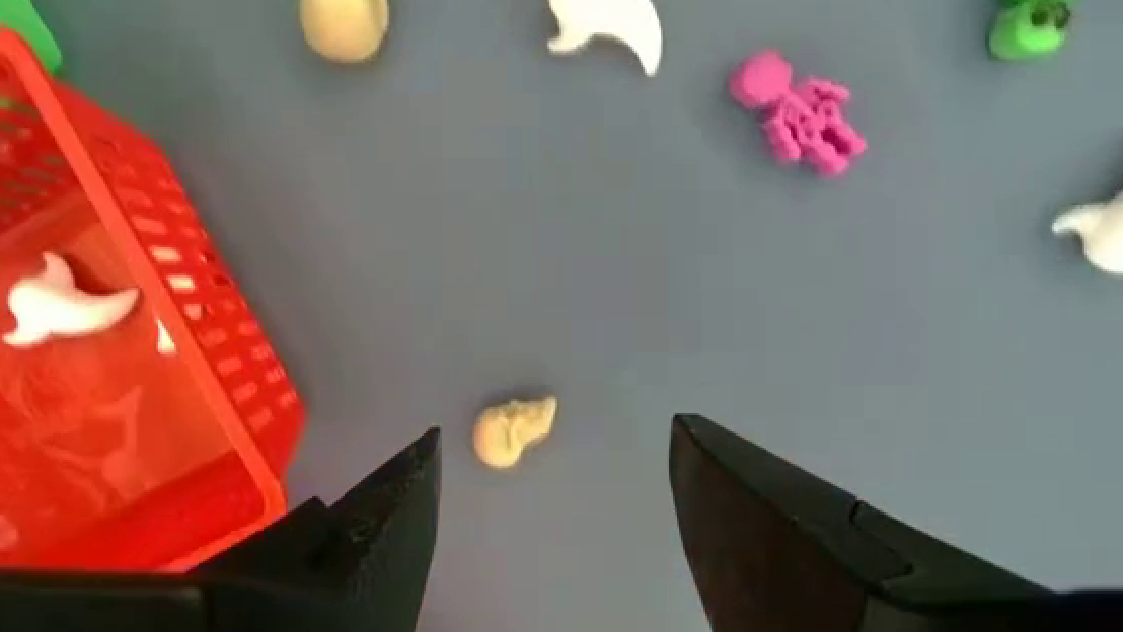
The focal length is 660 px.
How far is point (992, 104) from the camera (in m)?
0.157
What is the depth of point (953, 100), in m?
0.158
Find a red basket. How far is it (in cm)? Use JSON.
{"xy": [84, 452], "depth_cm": 19.9}
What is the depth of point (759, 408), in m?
0.176
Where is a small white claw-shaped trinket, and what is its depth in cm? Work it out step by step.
Position in the image: (603, 7)
Edge pixels: (550, 1), (659, 26)
Span in the image = sqrt((659 - 550)**2 + (26 - 1)**2) = 112 px
Real span ~ 2.7 cm
Depth = focal length * real span / span in the image = 660 * 2.7 / 112 = 15.9 cm
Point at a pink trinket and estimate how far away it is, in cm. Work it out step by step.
Position in the image: (809, 132)
Edge pixels: (730, 80), (864, 151)
Span in the image = sqrt((864 - 730)**2 + (151 - 80)**2) = 152 px
Real span ~ 3.6 cm
Depth = focal length * real span / span in the image = 660 * 3.6 / 152 = 15.6 cm
